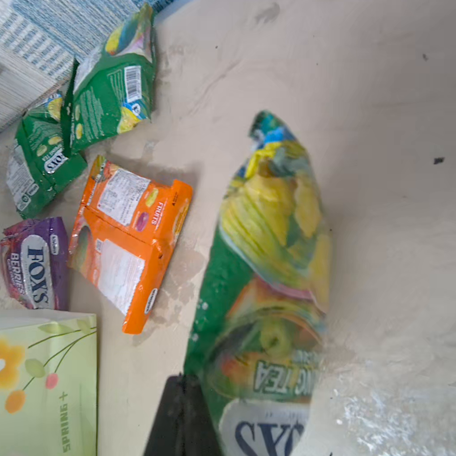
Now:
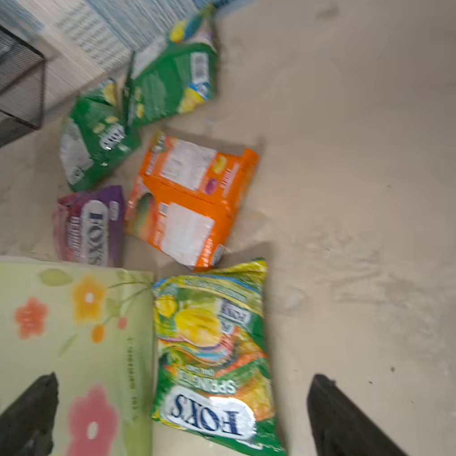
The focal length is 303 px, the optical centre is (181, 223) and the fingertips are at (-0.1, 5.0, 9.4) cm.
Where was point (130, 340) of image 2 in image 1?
[64, 397]
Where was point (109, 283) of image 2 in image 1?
[30, 341]
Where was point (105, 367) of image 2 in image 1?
[26, 436]
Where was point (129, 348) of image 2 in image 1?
[62, 406]
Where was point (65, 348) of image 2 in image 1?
out of view
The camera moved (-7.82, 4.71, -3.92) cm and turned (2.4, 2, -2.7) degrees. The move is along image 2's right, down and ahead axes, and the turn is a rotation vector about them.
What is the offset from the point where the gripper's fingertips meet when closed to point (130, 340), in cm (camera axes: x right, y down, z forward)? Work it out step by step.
Match in image 1: (64, 397)
Lens distortion: small
With the camera's turn undone = (64, 397) rotated by (-2.4, -2, 2.7) degrees = (40, 411)
Shift in x = 40 - 130 = -90 px
Pixels from centre = 40 - 181 = -141 px
Depth = (focal length × move right - pixels from centre × move ahead) / shift = (303 × (-7.82) - (-141) × (-3.92)) / (-90) = (-2369.46 - 552.72) / (-90) = -2922.18 / (-90) = 32.5 cm
Right of the camera ≈ -5.4 cm
Down from the camera ≈ 11.7 cm
From the fingertips = (right, down, depth) - fingertips = (-5.4, 11.7, 32.5) - (-0.1, 5.0, 9.4) = (-5.3, 6.7, 23.1) cm
Would the fingertips close on that exact spot? no
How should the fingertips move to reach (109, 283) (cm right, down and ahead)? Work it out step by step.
Match in image 1: (30, 341)
Lens distortion: small
With the camera's turn undone = (30, 341) rotated by (-2.4, -2, 2.7) degrees = (8, 350)
Shift in x = 8 - 109 = -101 px
Pixels from centre = 8 - 181 = -173 px
Depth = (focal length × move right - pixels from centre × move ahead) / shift = (303 × (-7.82) - (-173) × (-3.92)) / (-101) = (-2369.46 - 678.16) / (-101) = -3047.62 / (-101) = 30.2 cm
Right of the camera ≈ -7.1 cm
Down from the camera ≈ 5.6 cm
From the fingertips = (right, down, depth) - fingertips = (-7.1, 5.6, 30.2) - (-0.1, 5.0, 9.4) = (-7.0, 0.6, 20.8) cm
Would the fingertips close on that exact spot? no
